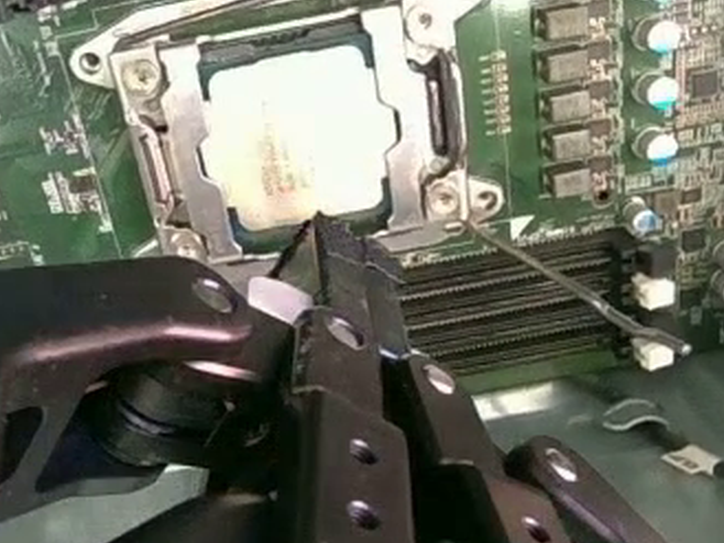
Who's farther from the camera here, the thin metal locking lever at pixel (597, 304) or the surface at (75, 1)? The thin metal locking lever at pixel (597, 304).
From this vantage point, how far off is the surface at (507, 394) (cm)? 27.2 cm.
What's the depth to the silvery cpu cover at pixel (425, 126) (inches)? 8.9 in.
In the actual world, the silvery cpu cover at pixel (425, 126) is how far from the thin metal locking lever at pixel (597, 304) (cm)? 7.4 cm.
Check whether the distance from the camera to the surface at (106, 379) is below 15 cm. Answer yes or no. Yes.
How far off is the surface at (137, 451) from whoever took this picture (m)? 0.104 m.
